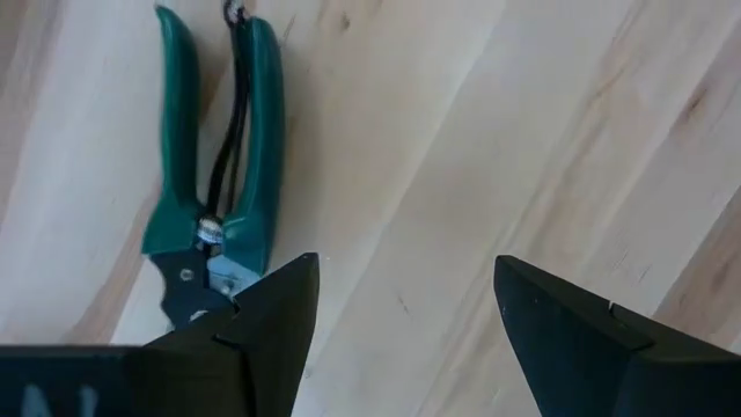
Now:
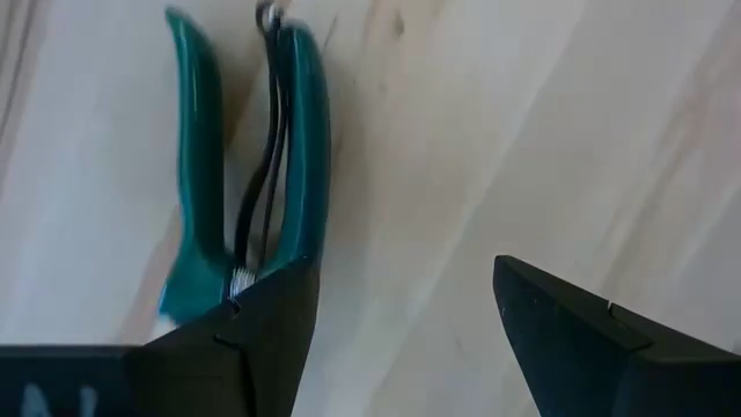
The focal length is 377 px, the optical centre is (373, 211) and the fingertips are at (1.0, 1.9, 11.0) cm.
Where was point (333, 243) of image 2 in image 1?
[288, 201]
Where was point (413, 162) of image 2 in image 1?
[357, 136]
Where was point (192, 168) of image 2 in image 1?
[172, 138]
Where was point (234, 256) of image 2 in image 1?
[205, 206]
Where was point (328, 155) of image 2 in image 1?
[283, 131]
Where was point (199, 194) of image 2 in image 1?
[177, 160]
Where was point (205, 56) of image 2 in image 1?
[186, 43]
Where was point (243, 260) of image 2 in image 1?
[214, 212]
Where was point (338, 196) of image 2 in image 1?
[293, 162]
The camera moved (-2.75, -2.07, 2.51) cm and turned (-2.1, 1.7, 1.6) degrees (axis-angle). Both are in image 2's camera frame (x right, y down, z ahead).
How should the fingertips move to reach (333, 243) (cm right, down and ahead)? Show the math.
Same point in image 1: (288, 201)
Lens distortion: small
With the camera's turn undone = (288, 201) rotated by (2.1, -1.7, -1.6) degrees = (276, 190)
Parallax in x = 276 - 333 = -57 px
Pixels from centre = 276 - 373 = -97 px
Depth = (focal length * move right - pixels from centre * move ahead) / parallax = (377 * (-2.75) - (-97) * 2.51) / (-57) = (-1036.75 - (-243.47)) / (-57) = -793.28 / (-57) = 13.9 cm
Right of the camera = (x - centre x) * depth / focal length = (333 - 373) * 13.9 / 377 = -1.5 cm
Down from the camera = (y - centre y) * depth / focal length = (243 - 211) * 13.9 / 377 = 1.2 cm
Offset = (right, down, depth) - fingertips = (-1.5, 1.2, 13.9) - (1.0, 1.9, 11.0) = (-2.5, -0.7, 2.9) cm
Between the fingers? no
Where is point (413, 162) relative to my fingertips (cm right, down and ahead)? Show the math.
Same point in image 1: (357, 136)
Lens distortion: small
With the camera's turn undone = (357, 136) rotated by (2.1, -1.7, -1.6) degrees = (343, 122)
Parallax in x = 343 - 413 = -70 px
Pixels from centre = 343 - 373 = -30 px
Depth = (focal length * move right - pixels from centre * move ahead) / parallax = (377 * (-2.75) - (-30) * 2.51) / (-70) = (-1036.75 - (-75.3)) / (-70) = -961.45 / (-70) = 13.7 cm
Right of the camera = (x - centre x) * depth / focal length = (413 - 373) * 13.7 / 377 = 1.5 cm
Down from the camera = (y - centre y) * depth / focal length = (162 - 211) * 13.7 / 377 = -1.8 cm
Offset = (right, down, depth) - fingertips = (1.5, -1.8, 13.7) - (1.0, 1.9, 11.0) = (0.5, -3.7, 2.7) cm
Between the fingers? no
